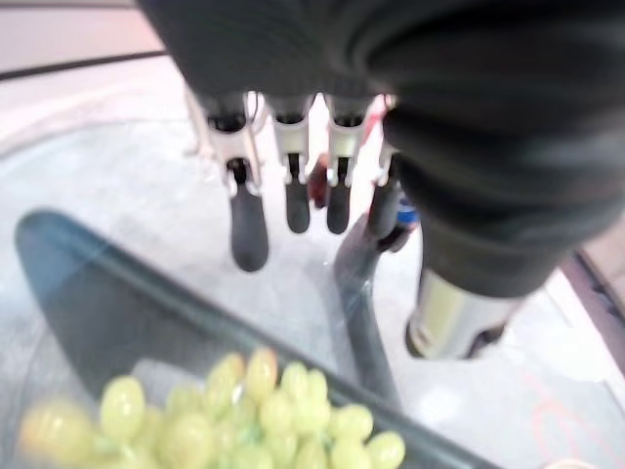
**For this image, determine the depth of pixel (x=215, y=423). (Unit: cm)**
Approx. 14.4 cm.

**hey which is further back, pixel (x=81, y=425) or pixel (x=290, y=61)**
Pixel (x=81, y=425).

**For this image, determine the depth of pixel (x=528, y=117). (Unit: cm)**
Approx. 4.4 cm.

**How far is pixel (x=290, y=61) to pixel (x=215, y=423) in cm?**
Approx. 15.0 cm.

